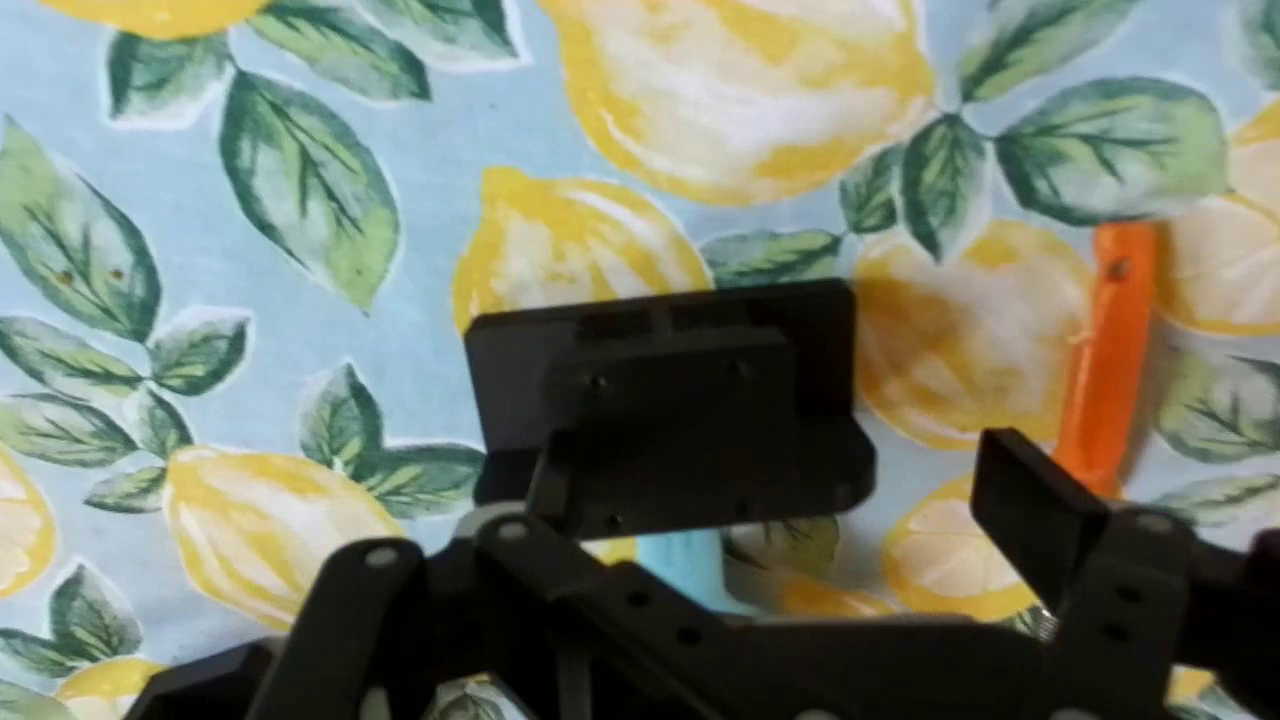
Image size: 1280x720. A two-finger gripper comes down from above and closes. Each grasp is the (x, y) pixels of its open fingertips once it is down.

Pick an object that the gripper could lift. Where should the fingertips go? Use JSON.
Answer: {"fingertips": [[1027, 381], [1164, 354]]}

